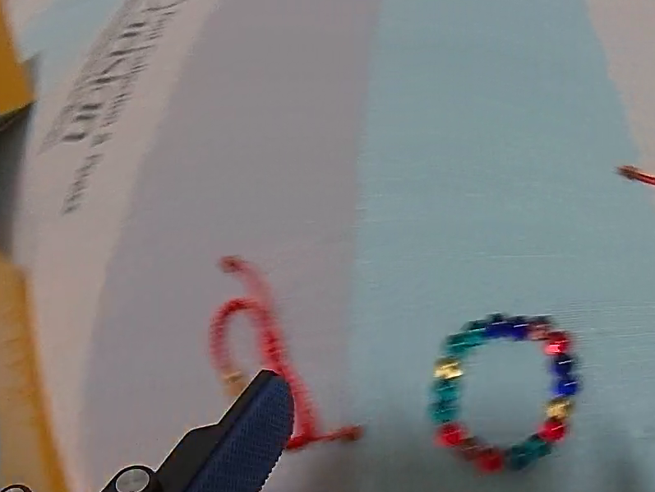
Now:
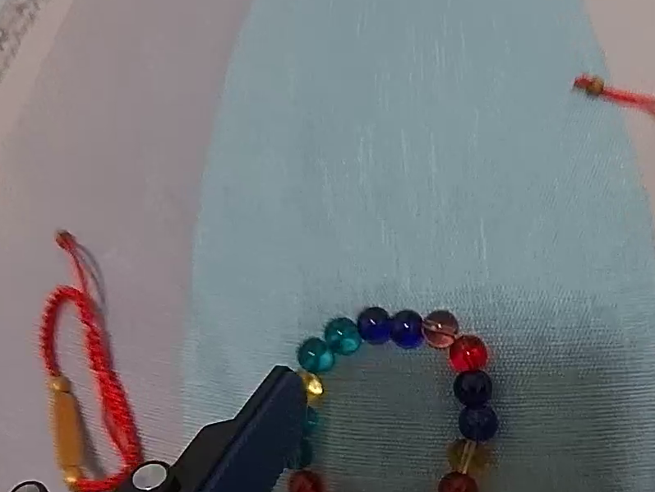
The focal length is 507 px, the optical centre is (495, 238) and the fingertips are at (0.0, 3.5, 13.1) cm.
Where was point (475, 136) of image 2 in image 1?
[551, 202]
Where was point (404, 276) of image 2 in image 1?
[509, 293]
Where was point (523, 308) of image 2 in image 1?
[591, 314]
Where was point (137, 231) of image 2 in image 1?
[300, 258]
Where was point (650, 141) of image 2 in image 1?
out of view
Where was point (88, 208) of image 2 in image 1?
[243, 236]
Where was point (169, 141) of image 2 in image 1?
[317, 191]
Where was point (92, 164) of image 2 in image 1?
[245, 203]
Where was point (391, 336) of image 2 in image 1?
[506, 333]
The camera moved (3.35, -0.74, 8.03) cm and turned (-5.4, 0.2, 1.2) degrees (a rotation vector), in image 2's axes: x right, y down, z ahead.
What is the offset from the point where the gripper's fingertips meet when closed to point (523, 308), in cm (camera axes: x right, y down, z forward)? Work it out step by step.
Match in image 1: (591, 314)
Lens distortion: small
Without the rotation = (591, 314) rotated by (5.4, -0.2, -1.2) degrees = (589, 264)
Parallax in x = 589 − 523 = 66 px
Pixels from centre = 589 − 495 = 94 px
Depth = (focal length × move right − pixels from centre × move ahead) / parallax = (507 × 3.35 − 94 × 8.03) / 66 = (1698.45 − 754.82) / 66 = 943.63 / 66 = 14.3 cm
Right of the camera = (x − centre x) × depth / focal length = (523 − 495) × 14.3 / 507 = 0.8 cm
Down from the camera = (y − centre y) × depth / focal length = (308 − 238) × 14.3 / 507 = 2.0 cm
From the fingertips = (right, down, depth) − fingertips = (0.8, 2.0, 14.3) − (0.0, 3.5, 13.1) = (0.8, -1.5, 1.2) cm
If I closed now, would that point be between the fingertips? no
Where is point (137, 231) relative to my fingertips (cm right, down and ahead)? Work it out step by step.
Match in image 1: (300, 258)
Lens distortion: too large to triangulate
Depth ≈ 14.7 cm
Right of the camera ≈ -12.7 cm
Down from the camera ≈ -0.3 cm
From the fingertips = (right, down, depth) − fingertips = (-12.7, -0.3, 14.7) − (0.0, 3.5, 13.1) = (-12.7, -3.8, 1.6) cm
If I closed now, would that point be between the fingertips? no
